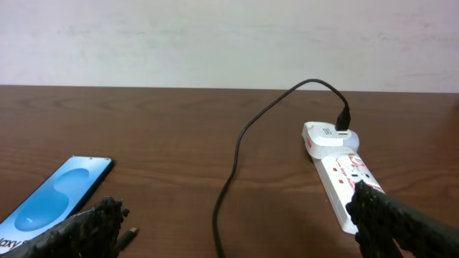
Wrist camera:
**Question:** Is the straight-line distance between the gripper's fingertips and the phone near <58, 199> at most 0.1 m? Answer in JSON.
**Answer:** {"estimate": false}

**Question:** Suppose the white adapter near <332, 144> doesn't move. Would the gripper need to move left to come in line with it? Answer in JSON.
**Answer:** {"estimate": false}

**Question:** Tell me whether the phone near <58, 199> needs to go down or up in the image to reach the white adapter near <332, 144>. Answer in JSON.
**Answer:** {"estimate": "up"}

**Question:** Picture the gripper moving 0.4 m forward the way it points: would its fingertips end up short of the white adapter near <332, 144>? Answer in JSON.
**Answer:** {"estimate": false}

